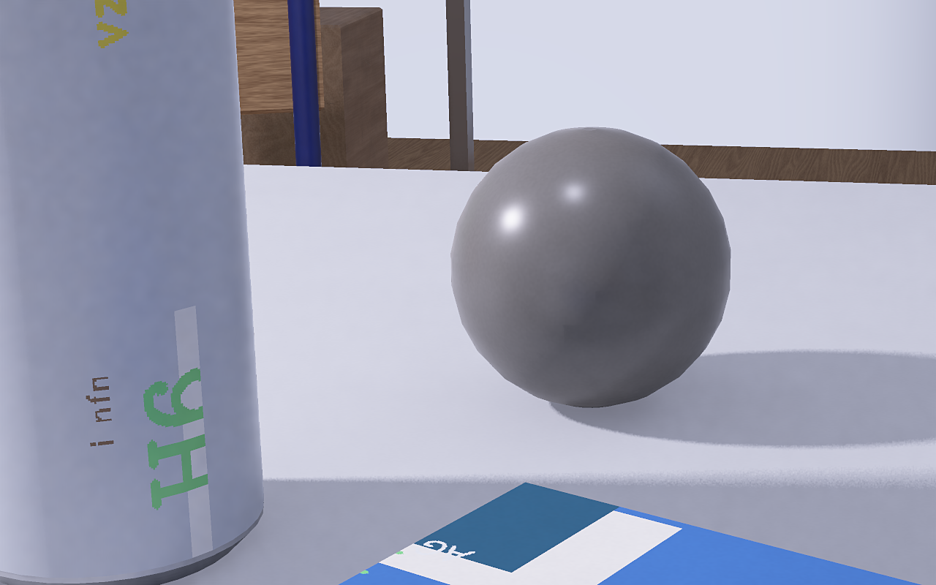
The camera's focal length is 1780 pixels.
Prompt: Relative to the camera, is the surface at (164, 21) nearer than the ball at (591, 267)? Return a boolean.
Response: true

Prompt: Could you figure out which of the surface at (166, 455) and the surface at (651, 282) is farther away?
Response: the surface at (651, 282)

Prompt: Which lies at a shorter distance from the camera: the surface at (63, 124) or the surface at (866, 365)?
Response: the surface at (63, 124)

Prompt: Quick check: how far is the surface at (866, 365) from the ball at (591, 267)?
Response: around 3.3 inches

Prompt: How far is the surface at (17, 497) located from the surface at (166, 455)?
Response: around 0.9 inches

